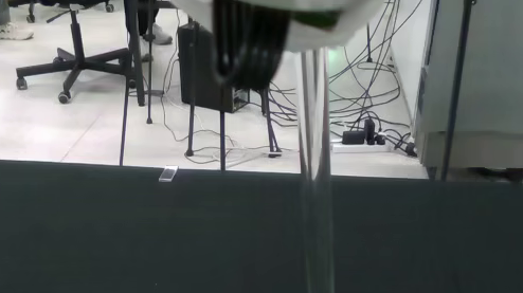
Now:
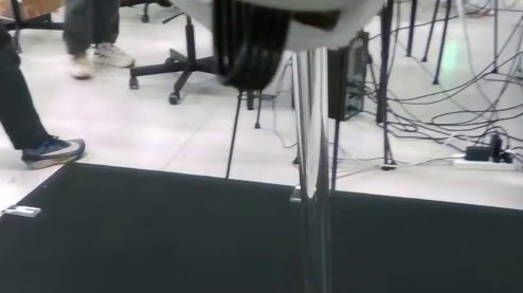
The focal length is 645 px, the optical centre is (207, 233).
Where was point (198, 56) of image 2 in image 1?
[86, 54]
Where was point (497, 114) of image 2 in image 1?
[370, 100]
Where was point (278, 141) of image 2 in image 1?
[170, 134]
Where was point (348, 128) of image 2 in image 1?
[236, 119]
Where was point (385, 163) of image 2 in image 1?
[271, 151]
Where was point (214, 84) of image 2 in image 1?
[106, 82]
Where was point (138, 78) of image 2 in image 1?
[25, 79]
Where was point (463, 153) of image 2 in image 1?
[340, 138]
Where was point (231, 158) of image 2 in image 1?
[123, 153]
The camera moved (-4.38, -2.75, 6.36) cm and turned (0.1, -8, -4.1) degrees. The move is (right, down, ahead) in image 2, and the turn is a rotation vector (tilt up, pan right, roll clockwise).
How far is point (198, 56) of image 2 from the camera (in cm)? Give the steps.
Same point in image 1: (86, 54)
Lens distortion: small
Without the rotation = (86, 54) rotated by (-0.1, 8, 4.1) degrees = (190, 53)
Disparity in x = 190 − 198 = -8 px, too small to triangulate
Estimated depth ≈ 374.2 cm
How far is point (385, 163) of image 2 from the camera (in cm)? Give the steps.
Same point in image 1: (271, 151)
Lens distortion: small
Without the rotation = (271, 151) rotated by (-0.1, 8, 4.1) degrees = (370, 158)
Disparity in x = 370 − 385 = -15 px
Pixels from centre = 370 − 207 = 163 px
Depth = (focal length × move right − pixels from centre × move ahead) ÷ disparity = (645 × (-4.38) − 163 × 6.36) ÷ (-15) = (-2825.1 − 1036.68) ÷ (-15) = -3861.78 ÷ (-15) = 257.5 cm
